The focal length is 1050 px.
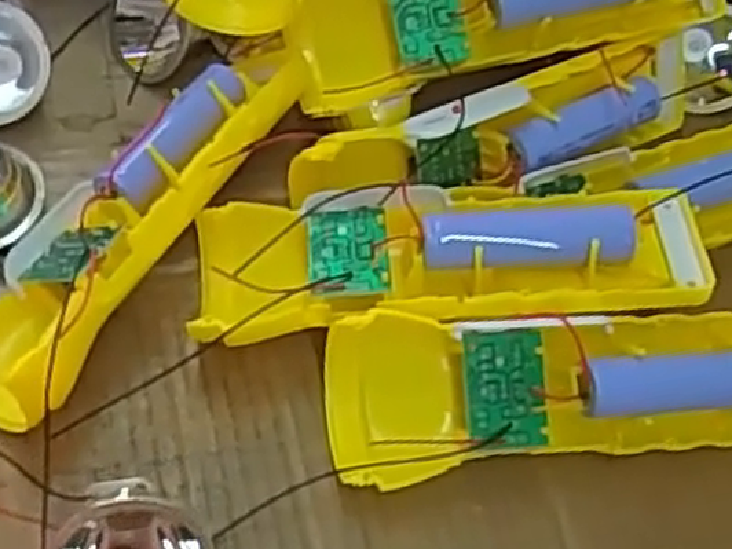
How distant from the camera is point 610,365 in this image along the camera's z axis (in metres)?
0.32

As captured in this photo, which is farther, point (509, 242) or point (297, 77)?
point (297, 77)

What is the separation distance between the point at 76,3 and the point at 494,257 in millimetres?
206

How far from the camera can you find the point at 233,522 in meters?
0.31

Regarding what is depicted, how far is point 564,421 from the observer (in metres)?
0.31

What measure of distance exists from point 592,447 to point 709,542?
0.141 feet

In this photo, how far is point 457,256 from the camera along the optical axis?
32.0 centimetres

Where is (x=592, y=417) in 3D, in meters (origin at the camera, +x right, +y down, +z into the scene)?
(0.067, 0.042, 0.315)

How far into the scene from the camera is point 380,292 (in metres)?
0.32

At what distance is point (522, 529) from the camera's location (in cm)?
31.7

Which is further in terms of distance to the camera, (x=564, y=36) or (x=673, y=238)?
(x=564, y=36)

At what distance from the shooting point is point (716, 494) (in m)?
0.33

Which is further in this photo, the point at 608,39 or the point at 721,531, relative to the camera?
the point at 608,39

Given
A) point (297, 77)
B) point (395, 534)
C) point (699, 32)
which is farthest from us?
point (699, 32)

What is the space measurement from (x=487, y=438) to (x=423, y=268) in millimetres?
54

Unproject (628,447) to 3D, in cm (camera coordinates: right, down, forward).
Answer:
(7.8, 5.1, 32.0)

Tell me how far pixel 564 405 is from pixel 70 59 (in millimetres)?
222

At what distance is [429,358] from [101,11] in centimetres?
20.1

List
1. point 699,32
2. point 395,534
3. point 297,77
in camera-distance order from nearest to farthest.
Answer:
1. point 395,534
2. point 297,77
3. point 699,32

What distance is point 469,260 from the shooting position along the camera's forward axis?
0.32m

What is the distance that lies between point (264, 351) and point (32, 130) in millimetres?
121

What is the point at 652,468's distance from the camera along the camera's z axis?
328mm

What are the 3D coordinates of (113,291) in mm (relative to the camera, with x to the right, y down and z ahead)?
(-75, 5, 310)
